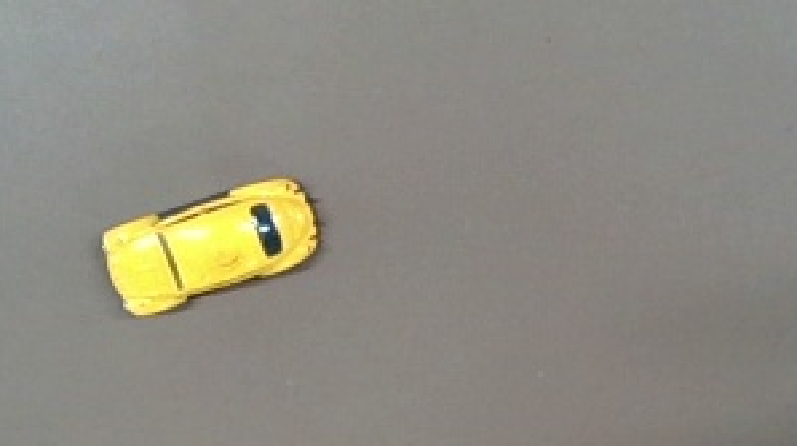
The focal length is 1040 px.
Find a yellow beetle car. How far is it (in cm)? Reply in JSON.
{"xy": [250, 233], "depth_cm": 49.7}
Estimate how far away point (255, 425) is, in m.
0.554
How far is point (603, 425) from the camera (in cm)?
55.1
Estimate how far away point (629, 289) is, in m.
0.534
